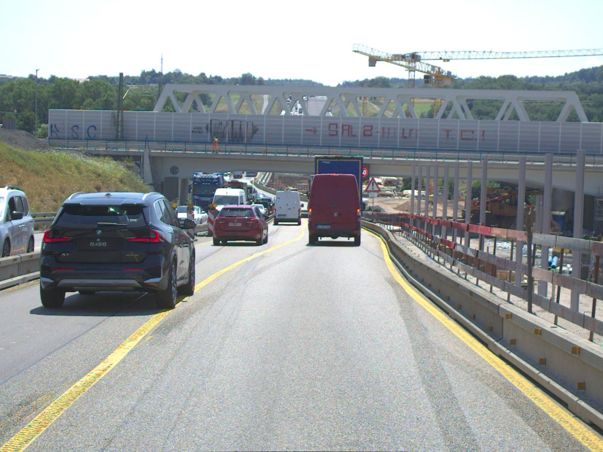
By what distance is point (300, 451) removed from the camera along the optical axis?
798cm

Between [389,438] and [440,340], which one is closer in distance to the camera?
[389,438]

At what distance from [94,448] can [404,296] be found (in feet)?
43.1

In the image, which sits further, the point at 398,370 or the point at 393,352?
the point at 393,352

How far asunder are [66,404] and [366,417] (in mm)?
2230

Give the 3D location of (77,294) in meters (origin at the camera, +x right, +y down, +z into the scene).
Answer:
(-3.05, 0.92, 17.54)

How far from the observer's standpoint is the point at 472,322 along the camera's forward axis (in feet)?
54.2

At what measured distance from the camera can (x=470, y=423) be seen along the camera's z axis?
901 cm

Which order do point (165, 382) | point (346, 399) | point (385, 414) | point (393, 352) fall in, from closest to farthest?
point (385, 414) → point (346, 399) → point (165, 382) → point (393, 352)

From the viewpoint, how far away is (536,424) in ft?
29.6

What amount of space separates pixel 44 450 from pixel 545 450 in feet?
10.1

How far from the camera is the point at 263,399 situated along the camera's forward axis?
9.88 m

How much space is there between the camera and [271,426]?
8.73m

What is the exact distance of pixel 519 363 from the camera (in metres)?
12.4

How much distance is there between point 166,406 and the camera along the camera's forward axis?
31.4 ft

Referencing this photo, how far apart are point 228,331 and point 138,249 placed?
2298 millimetres

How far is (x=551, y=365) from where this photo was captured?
35.5ft

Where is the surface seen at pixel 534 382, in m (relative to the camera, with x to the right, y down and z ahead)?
(2.01, 1.34, 11.15)

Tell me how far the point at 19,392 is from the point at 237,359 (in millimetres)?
2759

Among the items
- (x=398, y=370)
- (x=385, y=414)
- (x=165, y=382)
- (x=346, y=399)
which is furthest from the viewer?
(x=398, y=370)

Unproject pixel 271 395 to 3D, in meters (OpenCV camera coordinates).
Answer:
(-0.23, 1.32, 10.15)

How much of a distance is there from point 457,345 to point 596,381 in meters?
4.61
